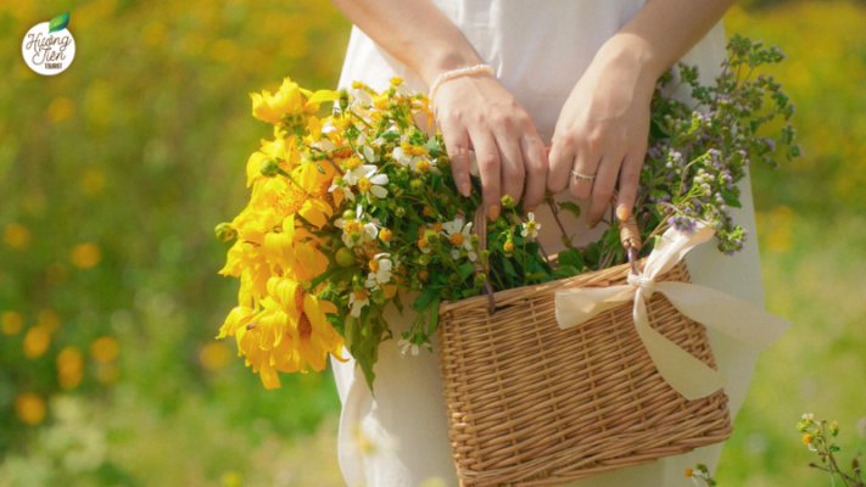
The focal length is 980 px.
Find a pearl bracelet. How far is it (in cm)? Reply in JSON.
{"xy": [458, 76], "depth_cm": 91.9}
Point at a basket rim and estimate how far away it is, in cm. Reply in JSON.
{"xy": [543, 287], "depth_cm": 86.2}
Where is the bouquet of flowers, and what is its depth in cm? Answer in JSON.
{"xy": [420, 227], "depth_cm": 87.5}
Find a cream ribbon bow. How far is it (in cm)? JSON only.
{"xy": [682, 301], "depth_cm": 88.5}
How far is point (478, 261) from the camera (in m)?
0.86
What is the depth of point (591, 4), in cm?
97.4
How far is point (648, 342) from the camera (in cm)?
87.7
